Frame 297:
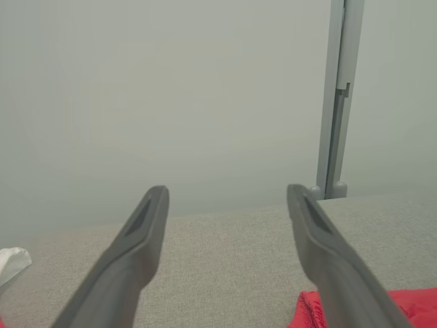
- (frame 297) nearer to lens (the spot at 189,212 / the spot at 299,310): the spot at 299,310
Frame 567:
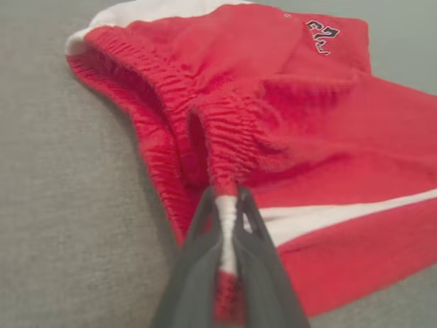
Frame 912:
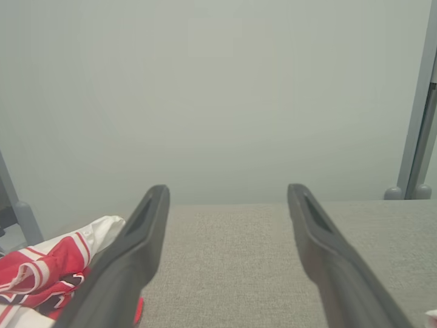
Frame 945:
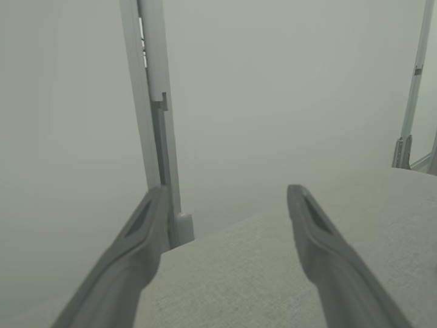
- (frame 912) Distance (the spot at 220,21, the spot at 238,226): 42.0 cm
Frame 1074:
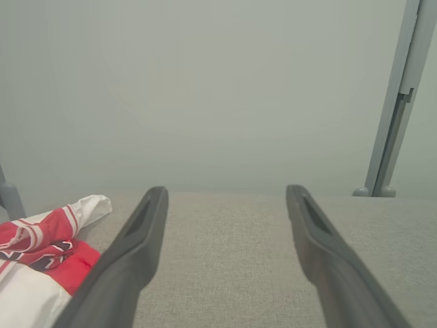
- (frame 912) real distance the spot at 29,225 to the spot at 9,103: 34.0 cm
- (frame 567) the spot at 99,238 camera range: 13.1 cm
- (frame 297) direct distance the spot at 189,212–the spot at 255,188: 17.9 cm
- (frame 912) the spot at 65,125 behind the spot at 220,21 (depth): 10.7 cm
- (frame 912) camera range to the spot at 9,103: 69.1 cm
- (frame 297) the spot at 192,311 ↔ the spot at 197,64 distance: 49.5 cm
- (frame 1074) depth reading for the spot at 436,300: 27.4 cm
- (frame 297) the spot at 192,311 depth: 28.8 cm
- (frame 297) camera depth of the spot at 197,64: 63.4 cm
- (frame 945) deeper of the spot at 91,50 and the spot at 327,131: the spot at 327,131
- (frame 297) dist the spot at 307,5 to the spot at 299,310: 59.1 cm
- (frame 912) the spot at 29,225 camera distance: 82.8 cm
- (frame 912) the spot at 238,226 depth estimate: 39.8 cm
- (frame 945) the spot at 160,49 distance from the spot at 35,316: 44.4 cm
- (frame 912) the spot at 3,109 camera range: 69.8 cm
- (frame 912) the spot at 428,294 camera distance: 25.7 cm
